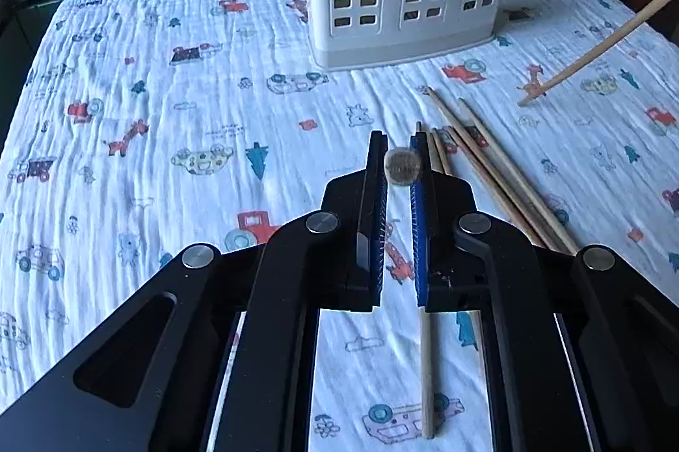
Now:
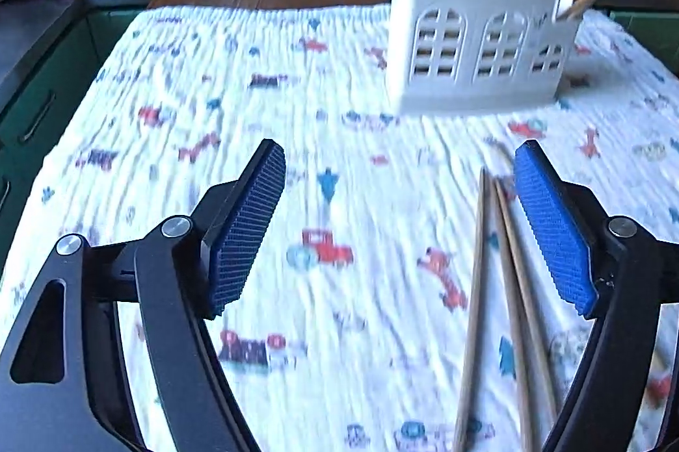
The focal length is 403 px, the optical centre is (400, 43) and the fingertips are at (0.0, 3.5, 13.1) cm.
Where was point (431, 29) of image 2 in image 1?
out of view
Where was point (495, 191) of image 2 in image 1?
[433, 145]
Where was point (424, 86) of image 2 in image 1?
[347, 38]
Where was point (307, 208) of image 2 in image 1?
[240, 188]
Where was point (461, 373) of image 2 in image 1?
[420, 349]
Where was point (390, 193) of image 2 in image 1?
[322, 160]
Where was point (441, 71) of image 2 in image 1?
[363, 21]
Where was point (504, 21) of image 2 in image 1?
out of view
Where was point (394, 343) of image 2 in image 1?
[346, 324]
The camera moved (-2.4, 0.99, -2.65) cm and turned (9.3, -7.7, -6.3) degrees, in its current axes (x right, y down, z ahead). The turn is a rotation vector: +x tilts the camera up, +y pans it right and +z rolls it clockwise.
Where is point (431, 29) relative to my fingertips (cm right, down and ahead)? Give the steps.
In image 1: out of view, so can't triangulate
Depth ≈ 34.8 cm
Right of the camera = (x − centre x) × depth ÷ focal length = (431 − 400) × 34.8 ÷ 403 = 2.7 cm
Down from the camera = (y − centre y) × depth ÷ focal length = (29 − 43) × 34.8 ÷ 403 = -1.2 cm
From the fingertips = (right, down, depth) − fingertips = (2.7, -1.2, 34.8) − (0.0, 3.5, 13.1) = (2.7, -4.7, 21.7) cm
Would closing now pinch that exact spot? no
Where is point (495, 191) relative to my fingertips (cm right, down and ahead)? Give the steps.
In image 1: (433, 145)
Lens distortion: too large to triangulate
Depth ≈ 30.7 cm
Right of the camera ≈ 7.8 cm
Down from the camera ≈ 12.1 cm
From the fingertips = (right, down, depth) − fingertips = (7.8, 12.1, 30.7) − (0.0, 3.5, 13.1) = (7.8, 8.6, 17.6) cm
Would closing now pinch that exact spot? no
